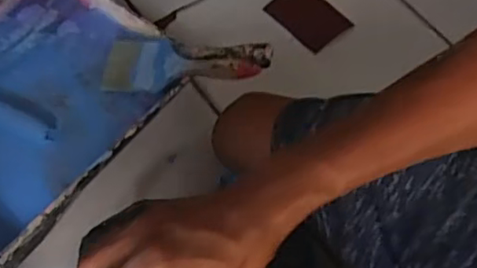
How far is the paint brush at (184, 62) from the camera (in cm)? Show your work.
Opposite edges: (105, 64), (270, 64)
Physical span across the line of sight ≈ 19.9 cm
Span in the image = 270 - 105 = 165 px
Focal length ≈ 610 px
Distance = focal length × physical span / span in the image = 610 × 19.9 / 165 = 73.6 cm
